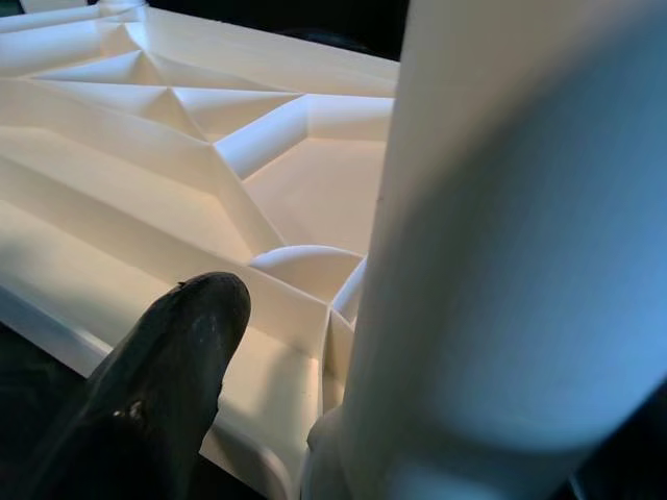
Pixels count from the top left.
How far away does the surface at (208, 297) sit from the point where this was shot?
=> Around 82mm
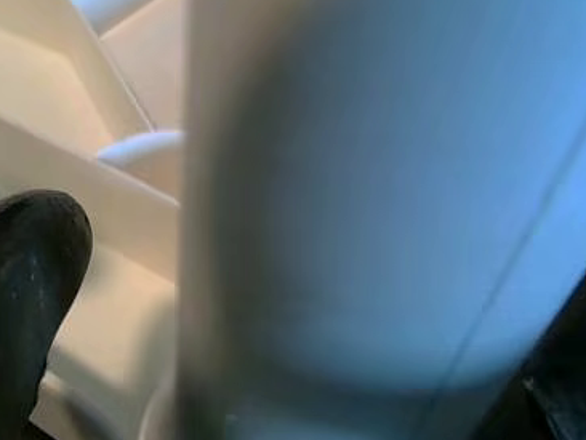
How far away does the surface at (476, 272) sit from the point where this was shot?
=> Around 53mm
